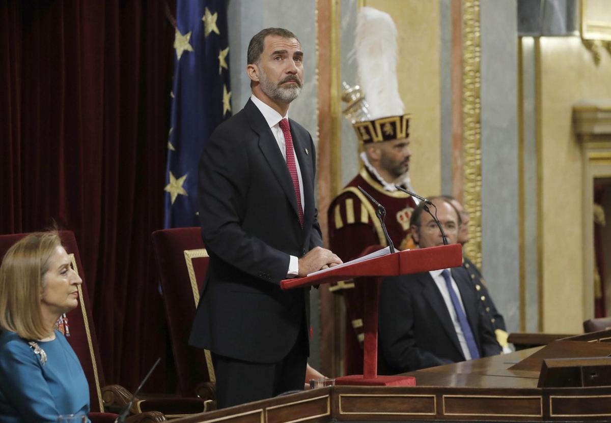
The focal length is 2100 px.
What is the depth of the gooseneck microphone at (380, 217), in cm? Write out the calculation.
Edges: (359, 185), (393, 253)
Physical size across the line of sight ≈ 18.9 cm
Size in the image = √((393 - 359)² + (253 - 185)²) = 76 px
Distance from the camera = focal length · physical size / size in the image = 2100 · 18.9 / 76 = 522.2 cm
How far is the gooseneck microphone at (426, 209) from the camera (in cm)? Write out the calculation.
Edges: (399, 185), (448, 243)
Physical size across the line of sight ≈ 19.8 cm
Size in the image = √((448 - 399)² + (243 - 185)²) = 76 px
Distance from the camera = focal length · physical size / size in the image = 2100 · 19.8 / 76 = 547.1 cm
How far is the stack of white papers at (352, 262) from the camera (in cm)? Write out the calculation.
Edges: (306, 276), (389, 249)
Physical size across the line of sight ≈ 22.0 cm
Size in the image = √((389 - 306)² + (276 - 249)²) = 87 px
Distance from the camera = focal length · physical size / size in the image = 2100 · 22.0 / 87 = 531.0 cm
